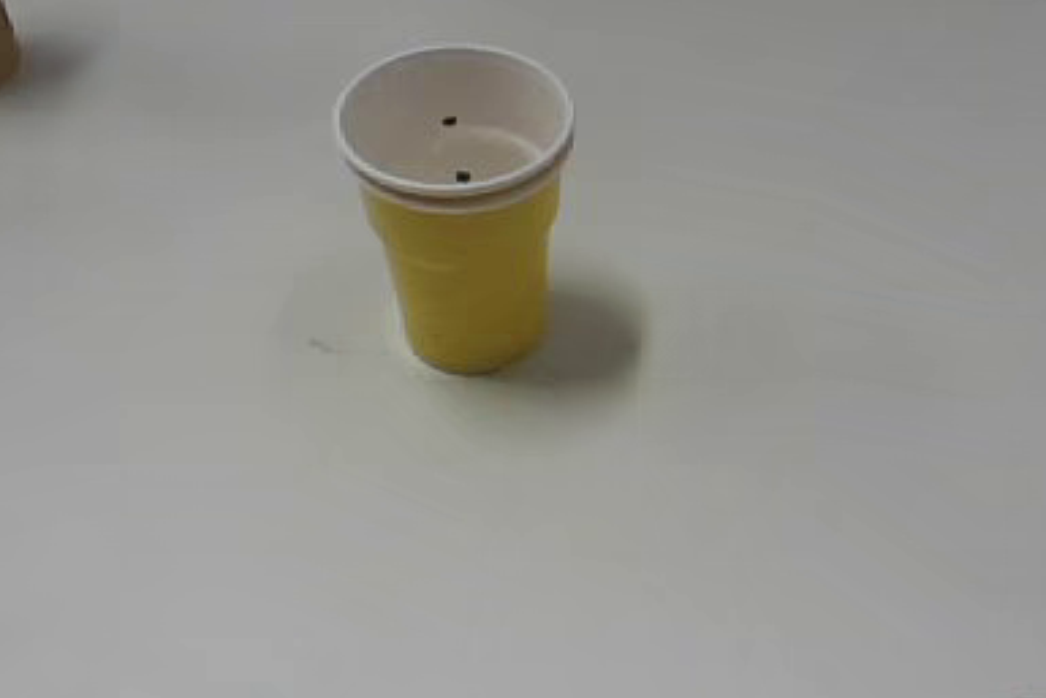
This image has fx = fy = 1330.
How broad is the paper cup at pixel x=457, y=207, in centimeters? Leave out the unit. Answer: 5.8
